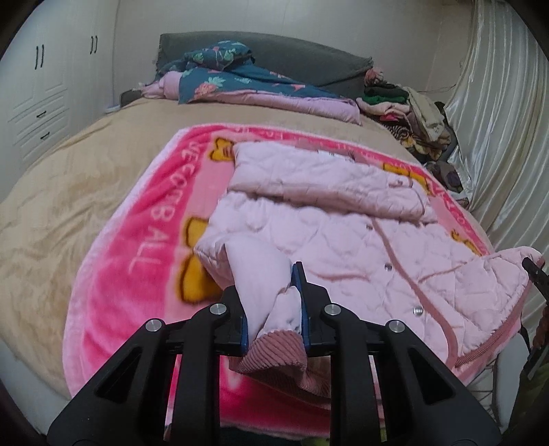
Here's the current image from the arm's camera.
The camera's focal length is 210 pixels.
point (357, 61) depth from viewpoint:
63.1 inches
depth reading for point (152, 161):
19.1 inches
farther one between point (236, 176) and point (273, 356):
point (236, 176)
